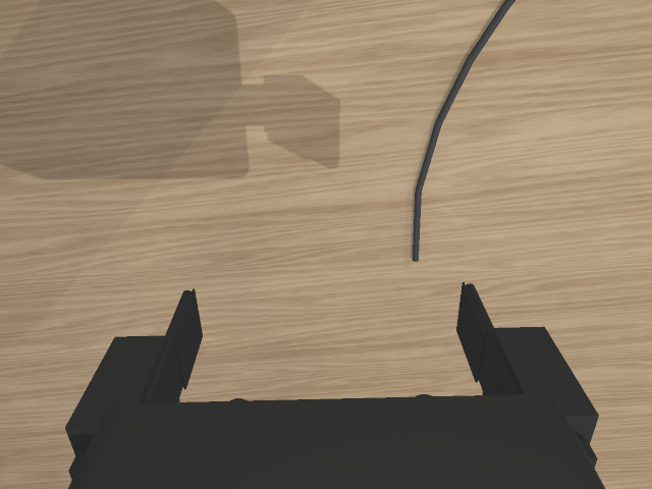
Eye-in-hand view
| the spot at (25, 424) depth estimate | 0.320 m. |
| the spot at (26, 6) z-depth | 0.197 m. |
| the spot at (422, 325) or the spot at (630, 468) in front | The spot at (422, 325). |
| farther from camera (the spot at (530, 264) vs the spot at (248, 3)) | The spot at (530, 264). |
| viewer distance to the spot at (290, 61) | 0.206 m. |
